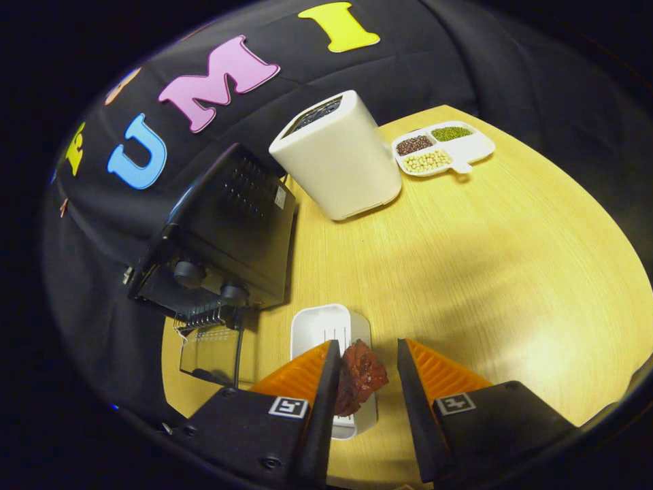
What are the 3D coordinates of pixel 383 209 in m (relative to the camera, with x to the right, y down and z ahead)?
(0.079, -0.059, 0.304)

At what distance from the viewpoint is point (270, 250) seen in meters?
0.307

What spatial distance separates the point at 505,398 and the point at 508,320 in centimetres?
13.3

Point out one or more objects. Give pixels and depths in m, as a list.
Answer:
- small square black-and-white tag (288,406): 0.061 m

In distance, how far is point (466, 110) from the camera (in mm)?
539

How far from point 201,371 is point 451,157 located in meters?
0.568

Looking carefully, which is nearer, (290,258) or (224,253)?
(224,253)

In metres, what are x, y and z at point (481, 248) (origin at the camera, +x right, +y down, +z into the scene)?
(0.157, 0.002, 0.187)

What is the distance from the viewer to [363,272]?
26.2 cm

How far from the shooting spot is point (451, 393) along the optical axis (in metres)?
0.061

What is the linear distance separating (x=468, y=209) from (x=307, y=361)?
24.3 centimetres

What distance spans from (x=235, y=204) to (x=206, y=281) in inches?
4.64

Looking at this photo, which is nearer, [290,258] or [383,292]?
[383,292]

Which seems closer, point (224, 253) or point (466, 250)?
point (466, 250)

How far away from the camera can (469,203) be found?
0.225m

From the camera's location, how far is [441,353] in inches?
6.19

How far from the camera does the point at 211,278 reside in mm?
236

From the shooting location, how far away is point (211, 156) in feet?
2.073
